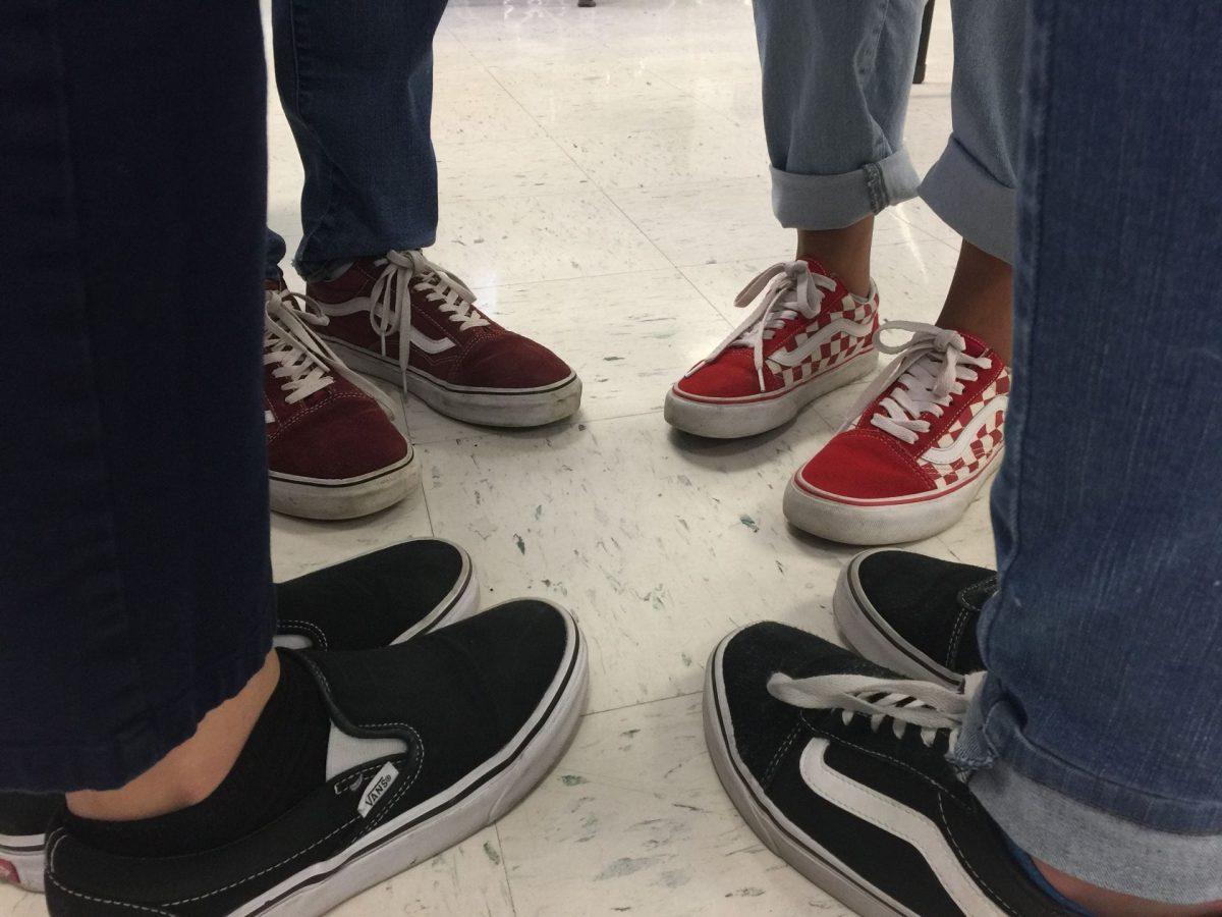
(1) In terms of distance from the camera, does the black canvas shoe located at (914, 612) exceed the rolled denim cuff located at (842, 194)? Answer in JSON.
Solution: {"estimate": false}
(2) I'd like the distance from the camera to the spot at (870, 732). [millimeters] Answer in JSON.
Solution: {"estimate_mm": 776}
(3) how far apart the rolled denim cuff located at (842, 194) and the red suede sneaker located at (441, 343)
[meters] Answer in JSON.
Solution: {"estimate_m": 0.353}
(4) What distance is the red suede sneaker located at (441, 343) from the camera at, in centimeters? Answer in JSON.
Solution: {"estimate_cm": 120.7}
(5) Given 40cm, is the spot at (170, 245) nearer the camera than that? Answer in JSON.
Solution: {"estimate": false}
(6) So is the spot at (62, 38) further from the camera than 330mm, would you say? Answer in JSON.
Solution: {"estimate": true}
